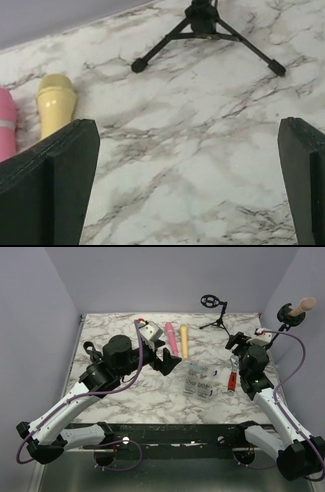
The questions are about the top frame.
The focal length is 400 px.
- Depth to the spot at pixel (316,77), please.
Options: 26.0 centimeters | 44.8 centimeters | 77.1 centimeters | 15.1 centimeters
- 44.8 centimeters
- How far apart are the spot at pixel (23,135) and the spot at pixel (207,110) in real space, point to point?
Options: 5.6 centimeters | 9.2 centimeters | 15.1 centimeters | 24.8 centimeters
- 24.8 centimeters
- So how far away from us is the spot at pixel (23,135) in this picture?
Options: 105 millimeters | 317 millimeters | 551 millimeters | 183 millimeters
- 551 millimeters
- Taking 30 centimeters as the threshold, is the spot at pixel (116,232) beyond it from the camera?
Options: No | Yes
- Yes
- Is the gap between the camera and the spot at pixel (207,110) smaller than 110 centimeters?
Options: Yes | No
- Yes
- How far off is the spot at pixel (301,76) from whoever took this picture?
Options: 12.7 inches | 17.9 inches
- 17.9 inches
